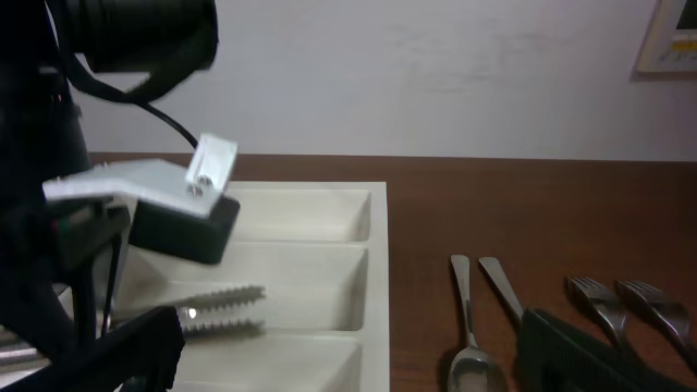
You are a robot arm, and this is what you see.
[INFO] gripper-frame offset to the metal spoon located at (475, 376): 9.5 centimetres to the right, then 15.7 centimetres down, then 10.8 centimetres forward
[INFO] the polished steel fork located at (596, 301) left-right relation to gripper: Right
[INFO] the polished steel fork located at (596, 301) z-depth: 30.3 centimetres
